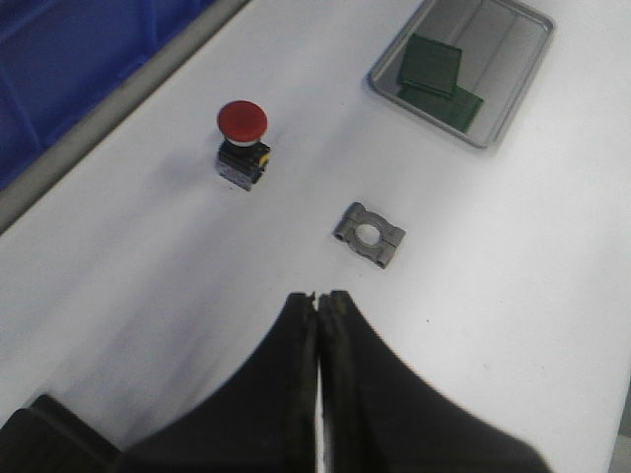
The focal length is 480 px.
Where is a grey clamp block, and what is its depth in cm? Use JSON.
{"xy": [380, 253], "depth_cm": 39.8}
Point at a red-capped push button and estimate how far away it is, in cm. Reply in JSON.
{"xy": [242, 120], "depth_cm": 35.2}
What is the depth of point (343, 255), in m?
0.40
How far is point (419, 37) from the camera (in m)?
0.52
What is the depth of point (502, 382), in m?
0.38
